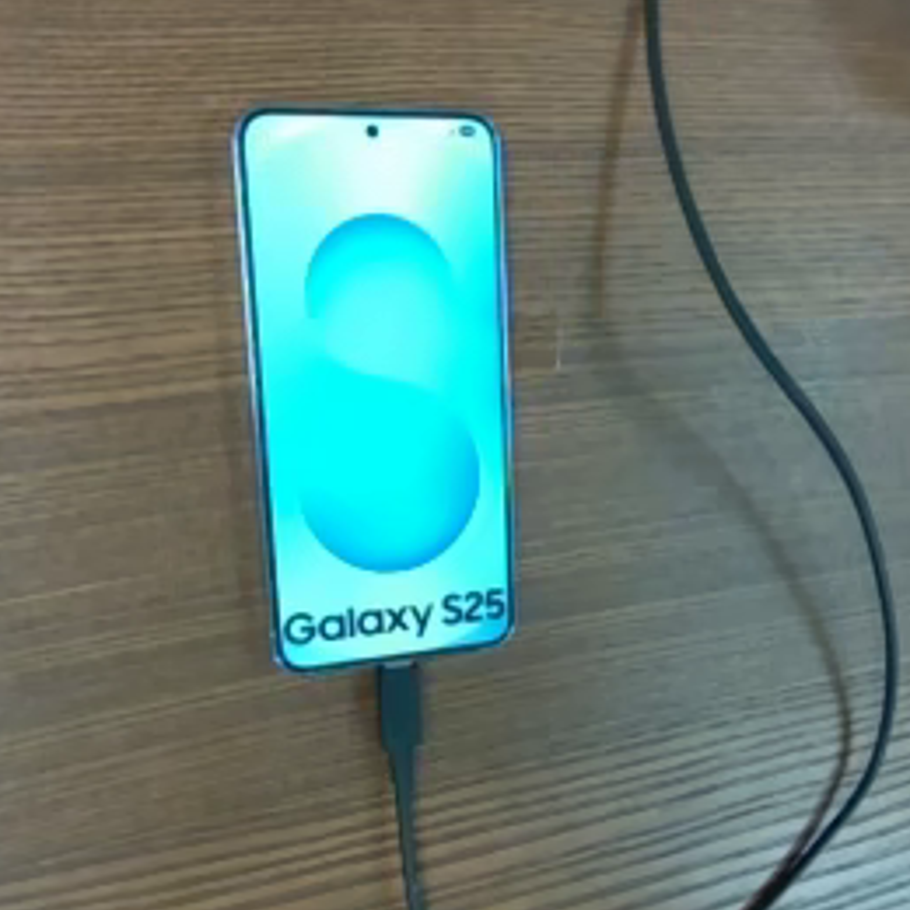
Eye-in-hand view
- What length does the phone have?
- Estimated 14.4 centimetres.
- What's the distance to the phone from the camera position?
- 29.3 centimetres from the camera.
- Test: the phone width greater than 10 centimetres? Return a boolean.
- False
